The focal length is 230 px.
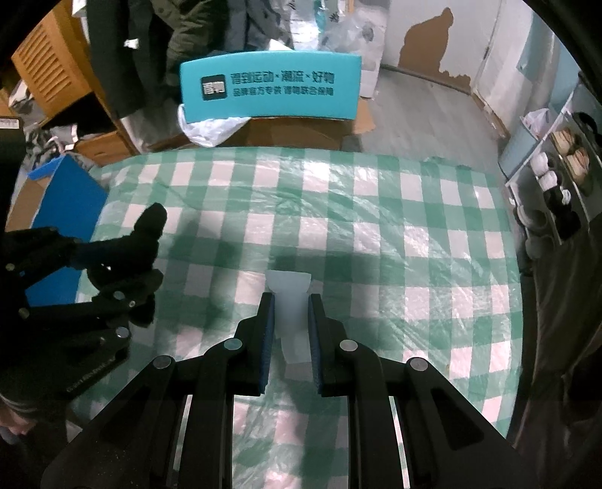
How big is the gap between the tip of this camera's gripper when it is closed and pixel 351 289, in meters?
0.119

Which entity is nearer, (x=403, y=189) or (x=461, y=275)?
(x=461, y=275)

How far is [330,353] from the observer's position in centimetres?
7.4

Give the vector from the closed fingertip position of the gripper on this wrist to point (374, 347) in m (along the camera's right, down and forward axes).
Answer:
(0.081, 0.067, 0.076)

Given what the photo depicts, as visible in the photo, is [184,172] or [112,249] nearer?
[112,249]

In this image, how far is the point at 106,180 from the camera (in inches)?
11.55

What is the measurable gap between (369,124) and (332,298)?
45.4 cm

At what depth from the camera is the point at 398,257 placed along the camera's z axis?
23.7 cm

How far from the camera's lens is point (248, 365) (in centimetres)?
7.0

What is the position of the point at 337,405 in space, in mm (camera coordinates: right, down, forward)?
(44, 157, 182)

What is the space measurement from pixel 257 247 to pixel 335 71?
0.338 m

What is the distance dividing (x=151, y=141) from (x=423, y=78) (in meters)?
1.579

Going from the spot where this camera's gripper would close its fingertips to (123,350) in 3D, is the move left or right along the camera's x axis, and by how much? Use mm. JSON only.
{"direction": "left", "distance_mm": 81}

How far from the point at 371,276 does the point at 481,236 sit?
0.163 metres

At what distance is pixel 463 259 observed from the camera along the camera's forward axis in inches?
8.69

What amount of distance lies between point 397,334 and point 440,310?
0.058m

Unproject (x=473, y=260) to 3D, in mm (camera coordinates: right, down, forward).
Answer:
(220, 21, 217)

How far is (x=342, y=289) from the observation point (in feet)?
0.760

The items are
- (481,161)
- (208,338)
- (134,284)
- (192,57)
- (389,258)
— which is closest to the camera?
(134,284)

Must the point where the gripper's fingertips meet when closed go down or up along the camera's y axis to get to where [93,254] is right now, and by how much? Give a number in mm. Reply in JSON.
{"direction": "up", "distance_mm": 29}

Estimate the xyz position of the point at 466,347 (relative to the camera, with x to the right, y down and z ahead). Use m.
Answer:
(0.195, 0.115, 0.184)

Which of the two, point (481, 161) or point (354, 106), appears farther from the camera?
point (481, 161)

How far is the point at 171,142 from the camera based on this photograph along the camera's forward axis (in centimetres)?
69.6

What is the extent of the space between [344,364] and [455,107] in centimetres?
151.6

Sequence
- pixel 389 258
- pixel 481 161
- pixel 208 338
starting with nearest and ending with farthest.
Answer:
pixel 208 338 → pixel 389 258 → pixel 481 161

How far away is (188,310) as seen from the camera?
0.227 m

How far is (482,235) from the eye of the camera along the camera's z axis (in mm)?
222
